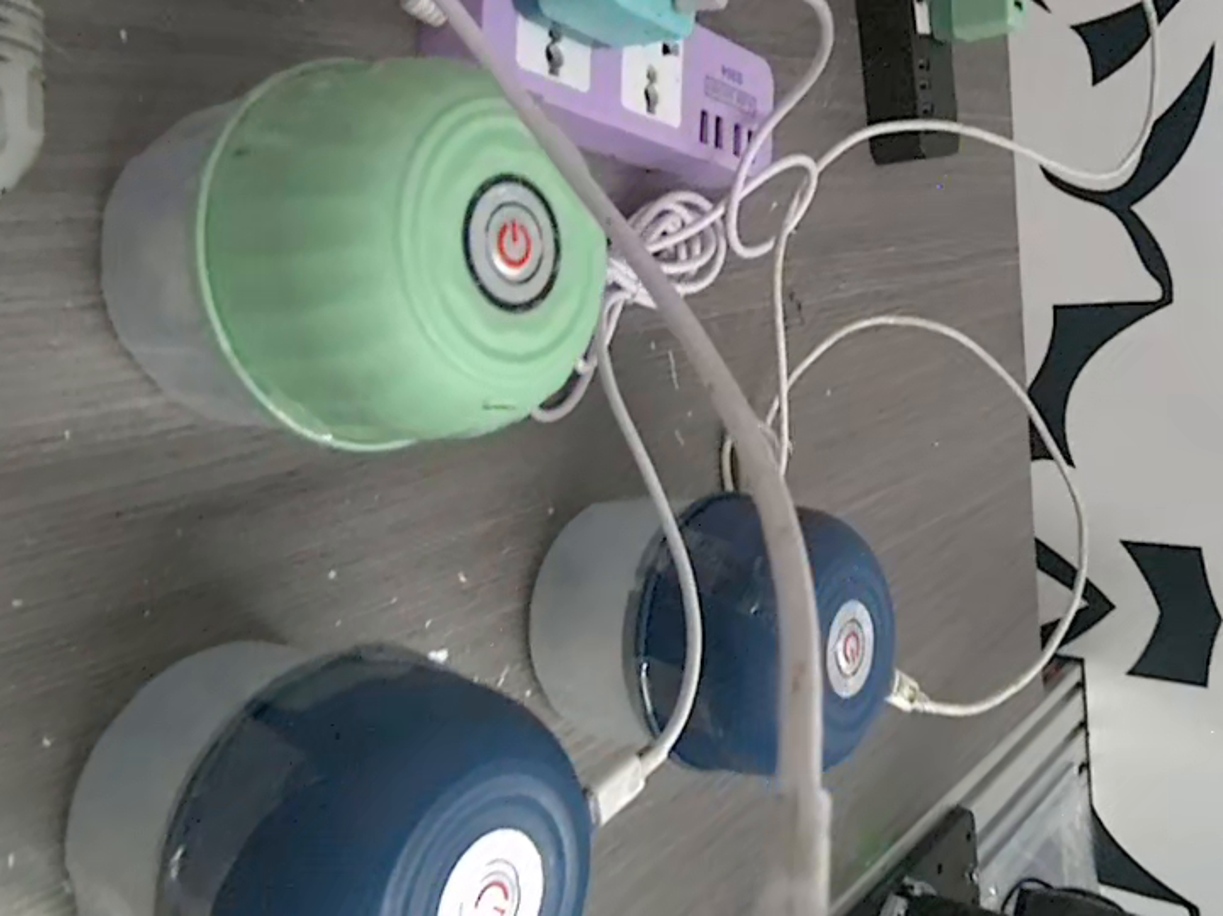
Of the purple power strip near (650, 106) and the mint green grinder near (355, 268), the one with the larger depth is the purple power strip.
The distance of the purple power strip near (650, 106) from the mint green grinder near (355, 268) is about 20.7 centimeters.
